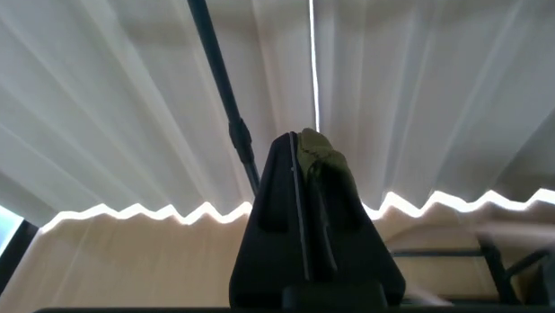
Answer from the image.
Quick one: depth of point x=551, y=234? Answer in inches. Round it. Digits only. 41
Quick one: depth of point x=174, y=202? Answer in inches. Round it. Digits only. 49
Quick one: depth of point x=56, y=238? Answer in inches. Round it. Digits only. 55
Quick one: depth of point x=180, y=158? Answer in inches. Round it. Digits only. 41
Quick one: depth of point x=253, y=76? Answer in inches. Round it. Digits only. 29
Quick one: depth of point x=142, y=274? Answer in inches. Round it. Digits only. 48
